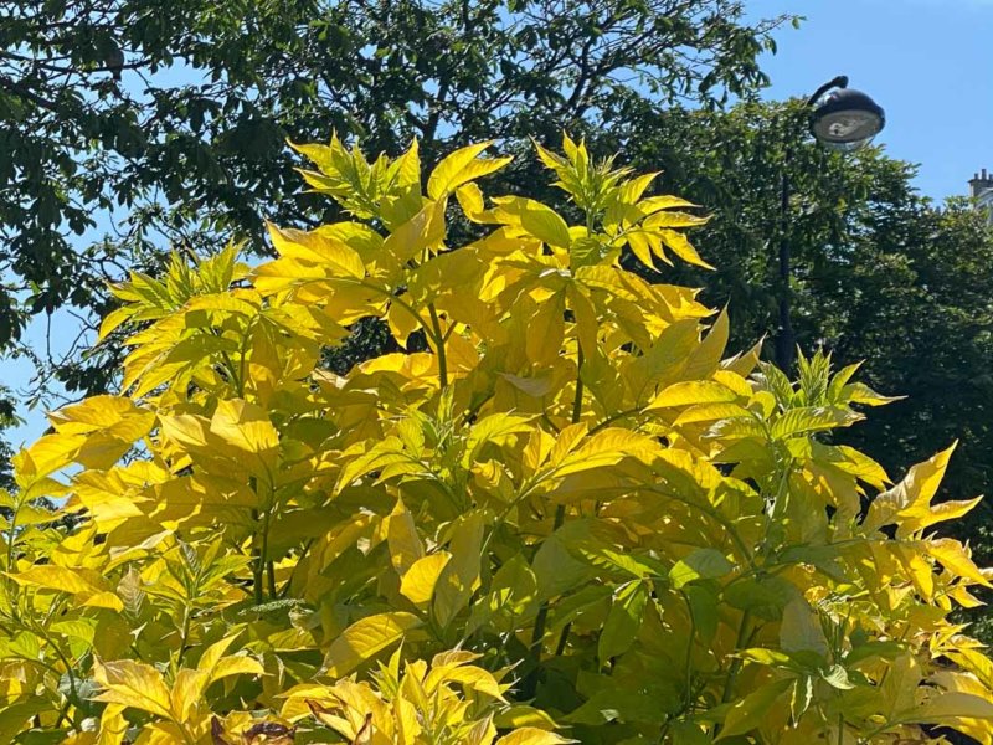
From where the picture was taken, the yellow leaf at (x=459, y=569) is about 1.9 m away.
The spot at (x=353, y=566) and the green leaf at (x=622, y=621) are 0.3 m apart.
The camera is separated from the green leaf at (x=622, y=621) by 2.0 m.
